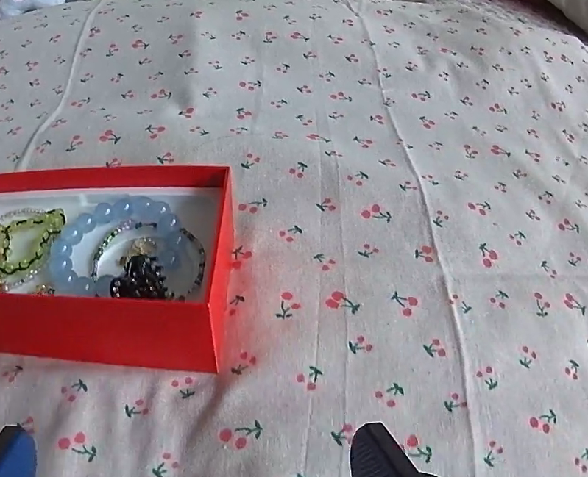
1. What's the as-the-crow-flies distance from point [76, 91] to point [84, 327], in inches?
11.5
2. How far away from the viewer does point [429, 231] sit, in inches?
11.1
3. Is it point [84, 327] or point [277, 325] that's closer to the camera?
point [84, 327]
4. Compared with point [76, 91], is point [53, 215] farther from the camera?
nope
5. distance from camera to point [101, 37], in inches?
16.3
